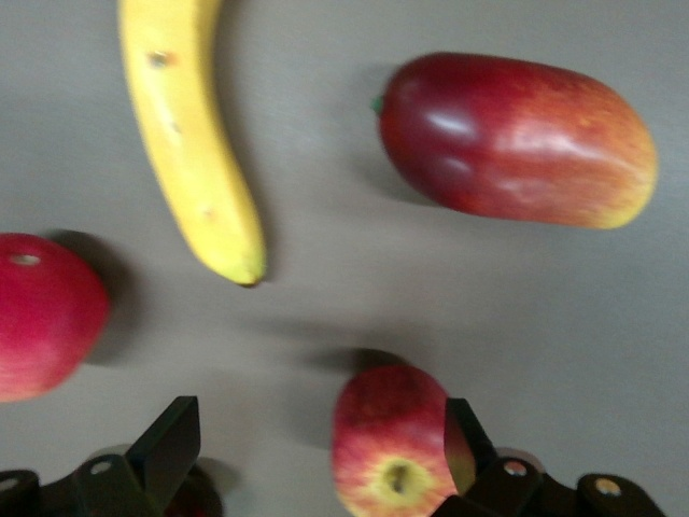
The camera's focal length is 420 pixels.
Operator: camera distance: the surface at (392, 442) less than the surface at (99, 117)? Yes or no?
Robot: yes
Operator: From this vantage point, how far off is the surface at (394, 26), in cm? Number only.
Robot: 19.6
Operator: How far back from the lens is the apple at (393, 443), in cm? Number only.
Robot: 18.1
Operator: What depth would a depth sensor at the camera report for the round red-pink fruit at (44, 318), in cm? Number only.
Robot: 18.3
